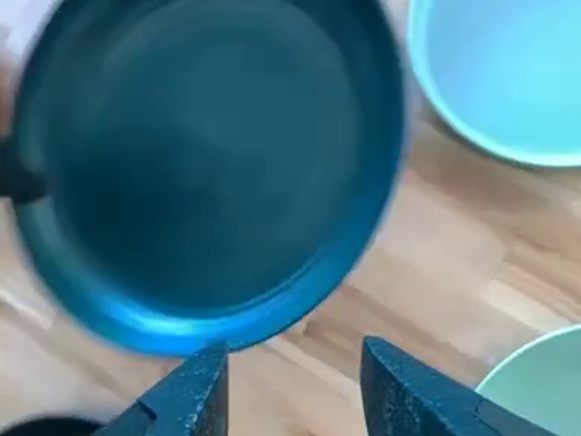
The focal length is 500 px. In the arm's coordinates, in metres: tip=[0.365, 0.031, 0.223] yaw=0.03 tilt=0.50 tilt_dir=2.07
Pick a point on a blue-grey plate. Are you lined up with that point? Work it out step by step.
Blue-grey plate: at (208, 107)
Where the gripper would land: (350, 331)
Offset right in the image ≈ -0.061 m
Offset up in the image ≈ 0.111 m
Image right, in the arm's axes = (cos(yaw), sin(yaw)) = (cos(0.03), sin(0.03)) = (1.000, 0.030)
Image up, in the arm's axes = (-sin(yaw), cos(yaw)) = (-0.030, 1.000)
Move = offset right * image right + offset up * image up = -0.061 * (1.000, 0.030) + 0.111 * (-0.030, 1.000) = (-0.064, 0.109) m
New position = tip + move = (0.365, 0.031) + (-0.064, 0.109) = (0.301, 0.140) m
Length of the move = sqrt((-0.064)^2 + 0.109^2) = 0.126 m
Lined up (within 0.02 m)? 0.126 >= 0.02, so no
